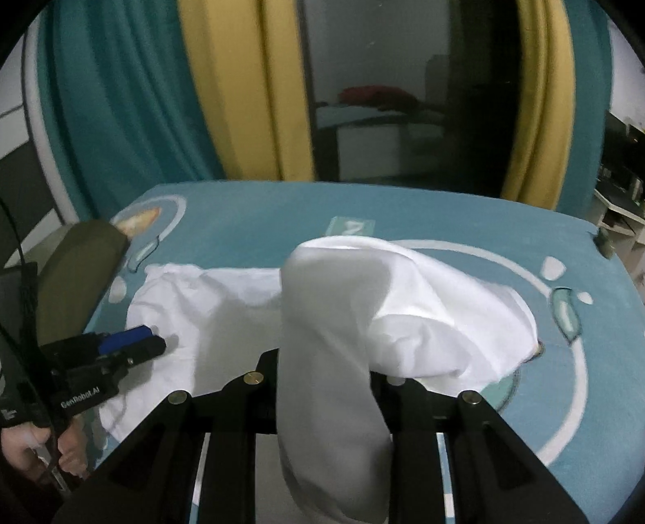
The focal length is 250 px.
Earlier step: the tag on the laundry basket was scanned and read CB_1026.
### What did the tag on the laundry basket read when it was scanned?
CB_1026

### Say the depth of the spot at pixel (250, 246).
34.2 centimeters.

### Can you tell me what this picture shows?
A black gripper is holding a bunched-up white cloth over a blue patterned surface, with teal and yellow curtains behind it and a hand holding another black device at the left.

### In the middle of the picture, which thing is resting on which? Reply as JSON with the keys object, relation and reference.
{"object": "white cloth", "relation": "on", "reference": "blue patterned surface"}

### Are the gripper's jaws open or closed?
Partly open, jaws apart

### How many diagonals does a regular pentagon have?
A regular pentagon has five diagonals.

